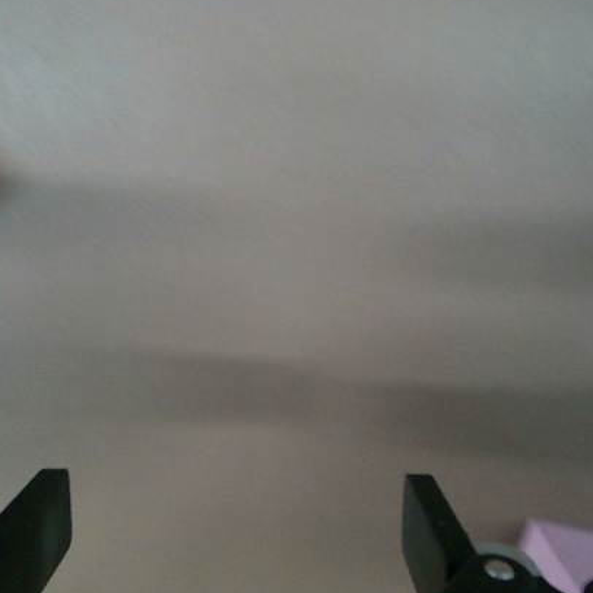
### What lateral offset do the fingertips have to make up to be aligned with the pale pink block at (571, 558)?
0.144 meters right

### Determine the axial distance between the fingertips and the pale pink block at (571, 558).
0.082 meters

